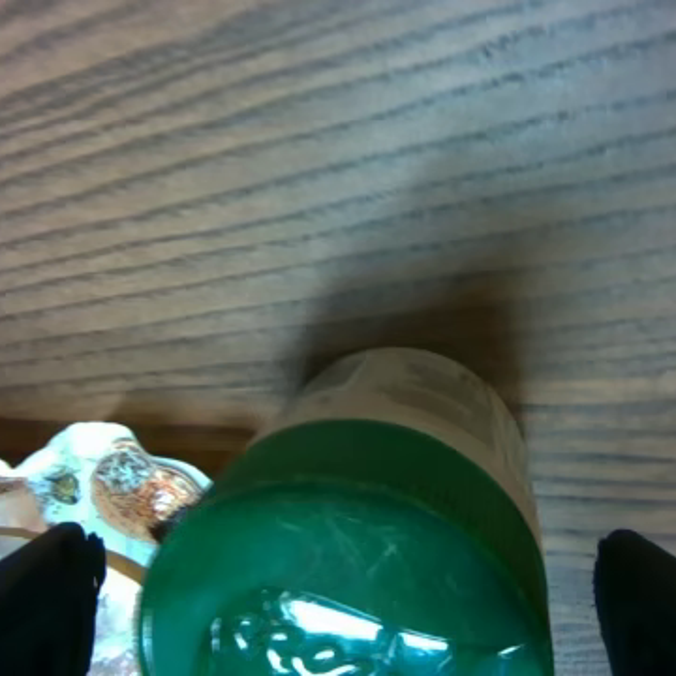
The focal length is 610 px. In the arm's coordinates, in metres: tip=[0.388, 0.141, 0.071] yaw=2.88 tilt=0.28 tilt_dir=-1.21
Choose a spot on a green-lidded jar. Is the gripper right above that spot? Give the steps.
Green-lidded jar: pixel (348, 566)
Going straight down, the gripper lands at: (359, 558)
Error right in the picture ≈ 0.001 m
Error up in the picture ≈ 0.005 m
Picture right, in the arm's axes = (cos(yaw), sin(yaw)) = (cos(2.88), sin(2.88)) = (-0.966, 0.259)
Picture up, in the arm's axes = (-sin(yaw), cos(yaw)) = (-0.259, -0.966)
Move = error right × picture right + error up × picture up = 0.001 × (-0.966, 0.259) + 0.005 × (-0.259, -0.966) = (-0.002, -0.005) m
New position = tip + move = (0.388, 0.141) + (-0.002, -0.005) = (0.386, 0.136) m
Length of the move = √((-0.002)² + (-0.005)²) = 0.005 m
Lined up (within 0.02 m)? 0.005 < 0.02, so yes
